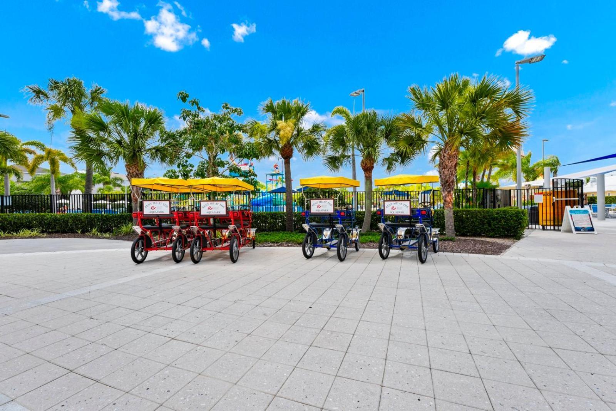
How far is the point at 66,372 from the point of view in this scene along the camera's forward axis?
253cm

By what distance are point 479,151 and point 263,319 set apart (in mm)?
10510

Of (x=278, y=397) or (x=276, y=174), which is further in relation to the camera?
(x=276, y=174)

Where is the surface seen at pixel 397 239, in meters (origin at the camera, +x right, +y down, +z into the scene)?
(2.25, 0.85, 7.64)

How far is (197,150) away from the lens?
12.9 m

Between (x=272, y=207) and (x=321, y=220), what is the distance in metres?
5.52

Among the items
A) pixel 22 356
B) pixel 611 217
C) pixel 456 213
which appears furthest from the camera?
pixel 611 217

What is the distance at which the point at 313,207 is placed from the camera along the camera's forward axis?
27.4 feet

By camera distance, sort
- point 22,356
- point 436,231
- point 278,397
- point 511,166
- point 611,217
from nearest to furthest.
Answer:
point 278,397
point 22,356
point 436,231
point 611,217
point 511,166

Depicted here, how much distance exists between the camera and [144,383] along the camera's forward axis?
93.5 inches

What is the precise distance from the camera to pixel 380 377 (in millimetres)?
2418

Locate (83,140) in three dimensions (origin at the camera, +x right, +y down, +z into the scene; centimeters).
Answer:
(-897, -261, 1209)

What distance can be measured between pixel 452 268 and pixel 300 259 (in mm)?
3427

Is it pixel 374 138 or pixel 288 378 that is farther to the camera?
pixel 374 138

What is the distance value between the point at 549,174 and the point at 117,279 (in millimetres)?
21144

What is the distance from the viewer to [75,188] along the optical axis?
44.4 meters

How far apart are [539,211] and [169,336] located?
18.1 meters

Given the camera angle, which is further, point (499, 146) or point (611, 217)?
point (611, 217)

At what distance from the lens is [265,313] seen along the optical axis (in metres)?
3.82

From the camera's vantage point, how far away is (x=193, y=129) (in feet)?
42.3

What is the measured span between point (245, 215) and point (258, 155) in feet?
14.6

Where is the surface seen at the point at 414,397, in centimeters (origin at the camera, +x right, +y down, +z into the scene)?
(76, 137, 216)

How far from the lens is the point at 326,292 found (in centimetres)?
474
